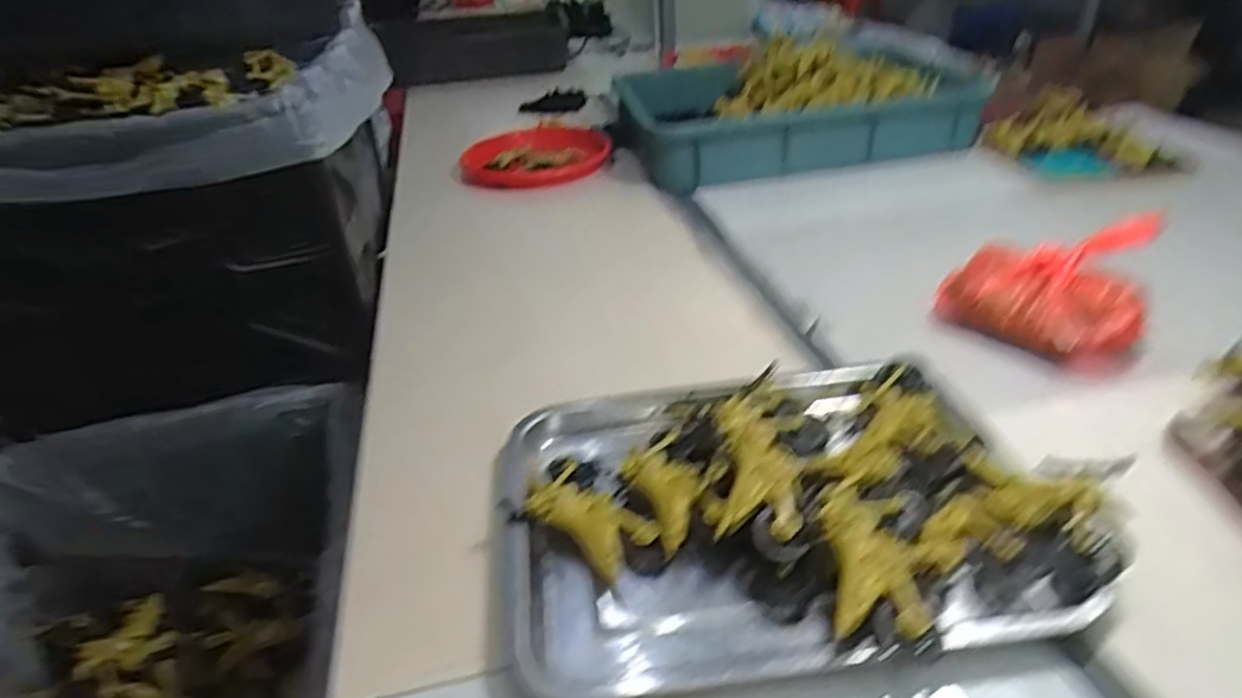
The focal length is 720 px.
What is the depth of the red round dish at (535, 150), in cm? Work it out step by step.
Opposite edges: (458, 166), (612, 147)
Real size ≈ 25.2 cm
Size in the image = √((612 - 458)² + (166 - 147)²) = 155 px
Depth = focal length × real size / size in the image = 720 × 25.2 / 155 = 117.1 cm
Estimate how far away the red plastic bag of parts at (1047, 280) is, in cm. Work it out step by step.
Opposite edges: (942, 280), (1154, 237)
Real size ≈ 19.5 cm
Size in the image = √((1154 - 942)² + (280 - 237)²) = 216 px
Depth = focal length × real size / size in the image = 720 × 19.5 / 216 = 65.0 cm
